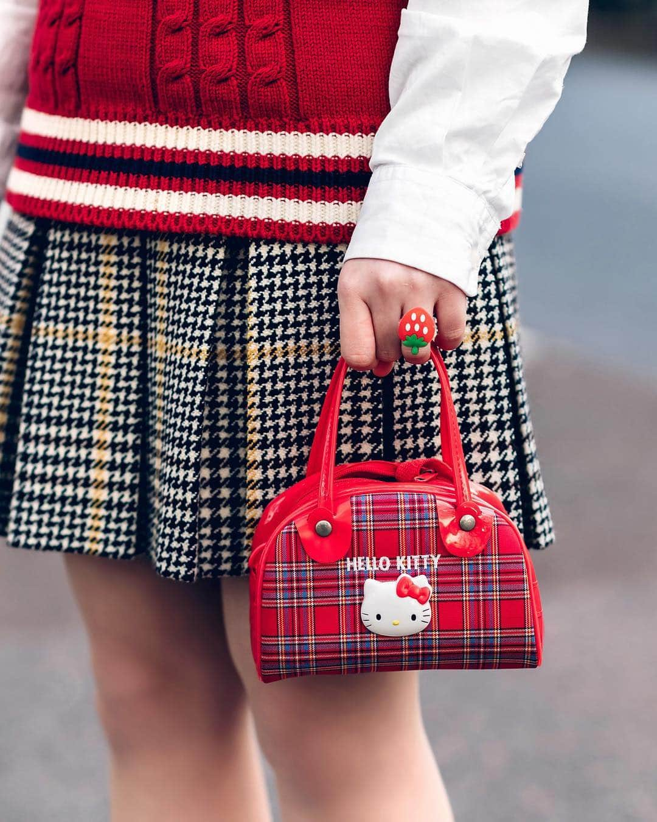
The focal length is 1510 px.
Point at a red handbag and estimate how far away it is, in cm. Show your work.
Pixel: (389, 565)
Edges: (251, 553), (535, 578)
Apparent size = sqrt((535 - 251)^2 + (578 - 553)^2) = 285 px
Physical size: about 18.6 cm
Distance from the camera = focal length * physical size / apparent size = 1510 * 18.6 / 285 = 98.5 cm
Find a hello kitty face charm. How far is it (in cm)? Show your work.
Pixel: (396, 606)
Edges: (361, 613), (429, 598)
Apparent size = sqrt((429 - 361)^2 + (613 - 598)^2) = 70 px
Physical size: about 4.5 cm
Distance from the camera = focal length * physical size / apparent size = 1510 * 4.5 / 70 = 97.1 cm
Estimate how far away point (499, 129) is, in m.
0.97
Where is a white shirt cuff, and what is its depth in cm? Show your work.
Pixel: (424, 224)
Edges: (364, 203), (487, 246)
Apparent size = sqrt((487 - 364)^2 + (246 - 203)^2) = 130 px
Physical size: about 8.3 cm
Distance from the camera = focal length * physical size / apparent size = 1510 * 8.3 / 130 = 96.4 cm
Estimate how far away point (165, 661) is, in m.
1.21
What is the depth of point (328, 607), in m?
0.99
